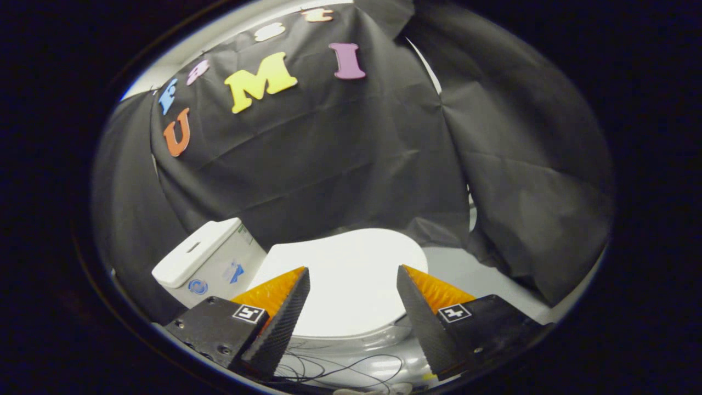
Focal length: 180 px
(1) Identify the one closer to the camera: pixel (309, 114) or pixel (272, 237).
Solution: Pixel (309, 114).
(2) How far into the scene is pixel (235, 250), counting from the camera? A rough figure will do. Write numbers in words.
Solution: Sixteen inches.
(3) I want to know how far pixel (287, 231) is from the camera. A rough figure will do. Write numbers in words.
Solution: Forty-two inches.
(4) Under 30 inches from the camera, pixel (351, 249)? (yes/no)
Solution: Yes.
